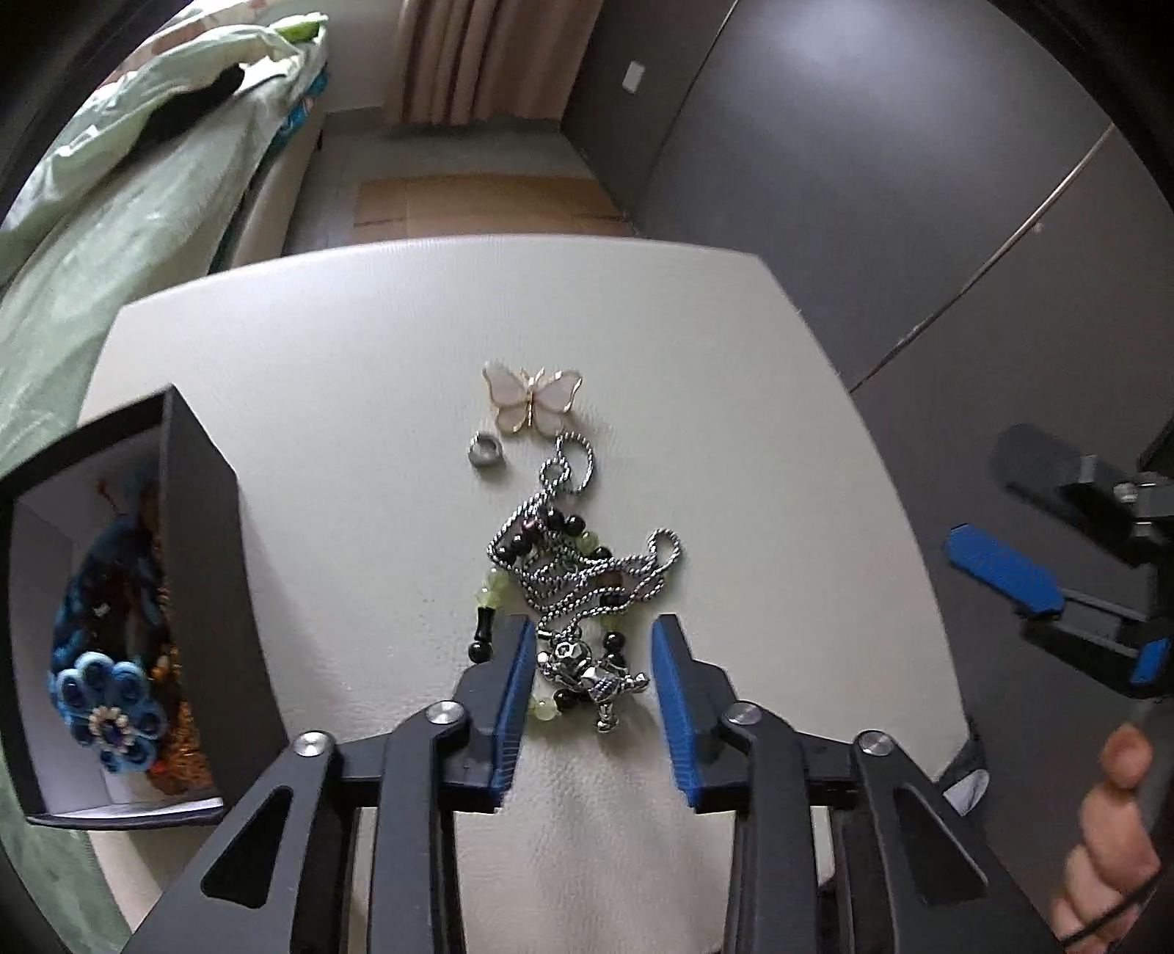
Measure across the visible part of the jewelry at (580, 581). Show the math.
True size ≈ 5.9 cm
Edges: (490, 558), (650, 599)
Apparent size = √((650 - 490)² + (599 - 558)²) = 165 px
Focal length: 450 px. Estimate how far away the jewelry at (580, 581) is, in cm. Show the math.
Depth = focal length × true size / apparent size = 450 × 5.9 / 165 = 16.1 cm
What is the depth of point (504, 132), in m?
1.086
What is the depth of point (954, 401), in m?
0.418
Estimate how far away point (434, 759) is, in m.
0.063
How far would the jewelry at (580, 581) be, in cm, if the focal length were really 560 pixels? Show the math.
Depth = focal length × true size / apparent size = 560 × 5.9 / 165 = 20.0 cm
